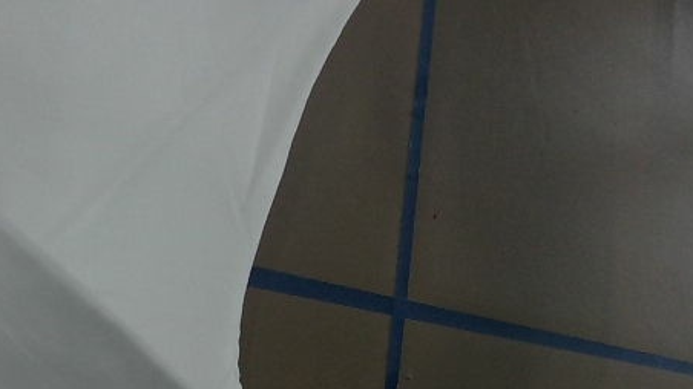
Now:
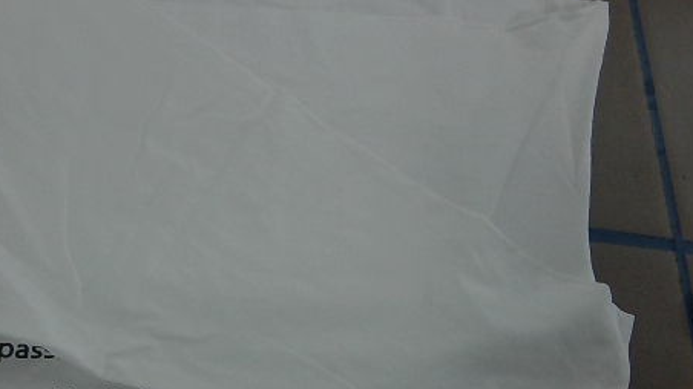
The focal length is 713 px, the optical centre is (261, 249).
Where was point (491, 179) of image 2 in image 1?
[103, 179]
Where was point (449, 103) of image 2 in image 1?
[64, 48]
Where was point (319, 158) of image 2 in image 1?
out of view
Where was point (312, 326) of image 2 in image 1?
out of view
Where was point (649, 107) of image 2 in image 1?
[410, 114]
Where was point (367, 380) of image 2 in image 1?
out of view
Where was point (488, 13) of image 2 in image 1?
out of view
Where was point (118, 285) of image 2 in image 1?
out of view
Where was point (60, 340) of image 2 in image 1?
out of view
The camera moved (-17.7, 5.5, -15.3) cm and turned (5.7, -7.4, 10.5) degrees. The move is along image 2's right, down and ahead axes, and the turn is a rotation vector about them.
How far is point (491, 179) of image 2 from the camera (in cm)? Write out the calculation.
Match in image 1: (103, 179)
Lens distortion: small
With the camera's turn undone = (103, 179) rotated by (-5.7, 7.4, -10.5) degrees = (194, 271)
Parallax in x = 194 - 491 = -297 px
Pixels from centre = 194 - 261 = -67 px
Depth = (focal length * move right - pixels from centre * move ahead) / parallax = (713 * (-17.7) - (-67) * (-15.3)) / (-297) = (-12620.1 - 1025.1) / (-297) = -13645.2 / (-297) = 45.9 cm
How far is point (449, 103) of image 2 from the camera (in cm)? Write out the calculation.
Match in image 1: (64, 48)
Lens distortion: small
With the camera's turn undone = (64, 48) rotated by (-5.7, 7.4, -10.5) degrees = (138, 156)
Parallax in x = 138 - 449 = -311 px
Pixels from centre = 138 - 261 = -123 px
Depth = (focal length * move right - pixels from centre * move ahead) / parallax = (713 * (-17.7) - (-123) * (-15.3)) / (-311) = (-12620.1 - 1881.9) / (-311) = -14502 / (-311) = 46.6 cm
